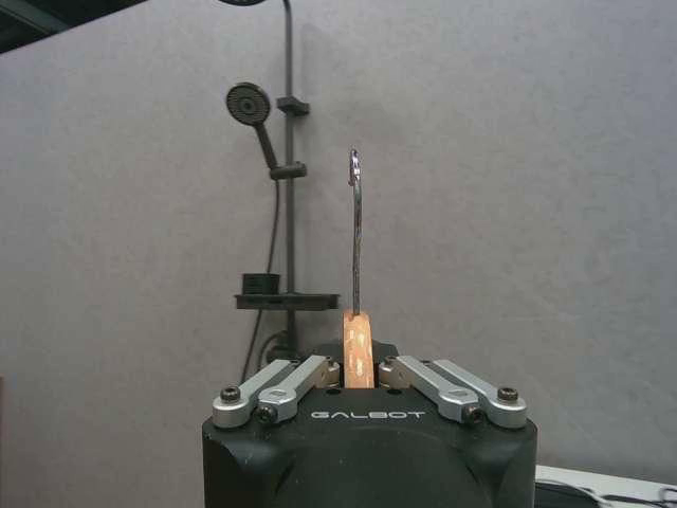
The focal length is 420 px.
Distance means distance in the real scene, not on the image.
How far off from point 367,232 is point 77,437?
139.7cm

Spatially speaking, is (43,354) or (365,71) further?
(43,354)

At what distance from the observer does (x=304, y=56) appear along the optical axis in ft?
4.02

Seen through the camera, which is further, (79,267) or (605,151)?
(79,267)

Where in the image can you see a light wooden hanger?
(358, 347)

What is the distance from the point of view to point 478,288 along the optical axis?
1015 millimetres

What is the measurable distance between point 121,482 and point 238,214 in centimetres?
106.0

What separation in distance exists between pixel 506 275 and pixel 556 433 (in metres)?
0.37

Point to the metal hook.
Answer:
[355, 228]

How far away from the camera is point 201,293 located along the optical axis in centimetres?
134.9

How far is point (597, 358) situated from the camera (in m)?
0.91

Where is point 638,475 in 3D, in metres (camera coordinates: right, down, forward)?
(0.644, 0.464, 0.875)

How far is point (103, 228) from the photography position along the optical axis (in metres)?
1.55

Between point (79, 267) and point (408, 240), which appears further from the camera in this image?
point (79, 267)

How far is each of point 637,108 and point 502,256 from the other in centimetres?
42.3

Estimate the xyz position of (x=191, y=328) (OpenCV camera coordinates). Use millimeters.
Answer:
(-467, 235, 1359)

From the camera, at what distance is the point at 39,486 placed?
1651mm

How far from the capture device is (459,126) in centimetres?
104.2

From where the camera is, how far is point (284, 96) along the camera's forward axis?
124.9cm
